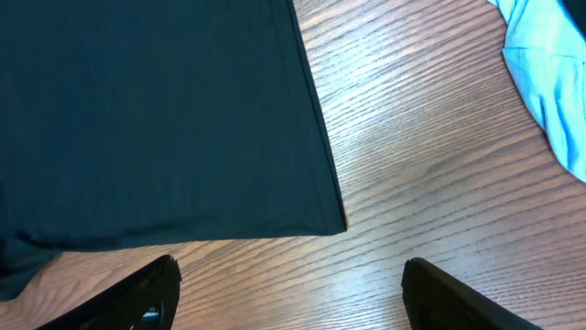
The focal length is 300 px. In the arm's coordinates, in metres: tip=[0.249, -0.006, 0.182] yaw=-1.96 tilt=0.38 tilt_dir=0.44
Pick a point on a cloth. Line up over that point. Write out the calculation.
Cloth: at (544, 51)
Where the gripper would land: (349, 166)
Offset right in the image ≈ 0.133 m
Offset up in the image ≈ 0.092 m
Image right, in the arm's axes = (cos(yaw), sin(yaw)) = (cos(-1.96), sin(-1.96)) = (-0.379, -0.925)
Image up, in the arm's axes = (-sin(yaw), cos(yaw)) = (0.925, -0.379)
Move = offset right · image right + offset up · image up = 0.133 · (-0.379, -0.925) + 0.092 · (0.925, -0.379) = (0.035, -0.158) m
Goal = tip + move = (0.249, -0.006) + (0.035, -0.158) = (0.284, -0.164) m
Distance to move = √(0.035² + (-0.158)²) = 0.162 m
Lined up already (within 0.02 m)? 0.162 ≥ 0.02, so no
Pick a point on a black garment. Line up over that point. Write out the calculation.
Black garment: at (166, 147)
Where the gripper would land: (349, 166)
Offset right in the image ≈ -0.205 m
Offset up in the image ≈ 0.010 m
Image right, in the arm's axes = (cos(yaw), sin(yaw)) = (cos(-1.96), sin(-1.96)) = (-0.379, -0.925)
Image up, in the arm's axes = (-sin(yaw), cos(yaw)) = (0.925, -0.379)
Move = offset right · image right + offset up · image up = -0.205 · (-0.379, -0.925) + 0.010 · (0.925, -0.379) = (0.087, 0.186) m
Goal = tip + move = (0.249, -0.006) + (0.087, 0.186) = (0.336, 0.180) m
Distance to move = √(0.087² + 0.186²) = 0.205 m
Lined up already (within 0.02 m)? 0.205 ≥ 0.02, so no
